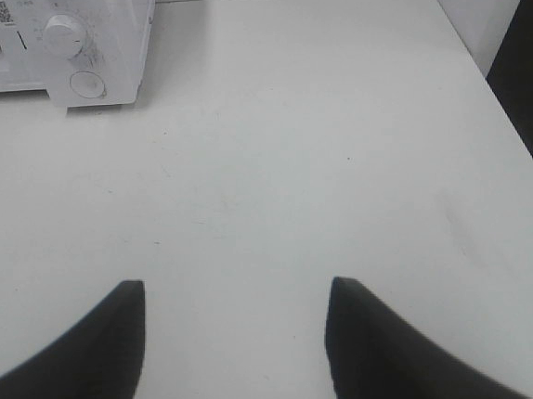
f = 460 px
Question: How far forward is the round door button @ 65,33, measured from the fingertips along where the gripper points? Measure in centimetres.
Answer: 36.0 cm

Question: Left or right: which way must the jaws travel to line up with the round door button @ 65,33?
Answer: left

